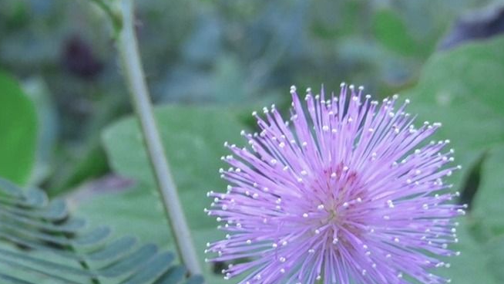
The estimated depth of the surface at [392, 197] from the camera is 9 centimetres.
Depth comparison of the spherical flower head and the surface at [501, 187]: the farther is the surface at [501, 187].
The vector from the surface at [501, 187] to the spherical flower head located at [337, 210] has a length of 5 centimetres.
The z-distance from the camera to the surface at [397, 251] is 9 centimetres.
The z-distance from the camera to the surface at [318, 260] is 9 centimetres.
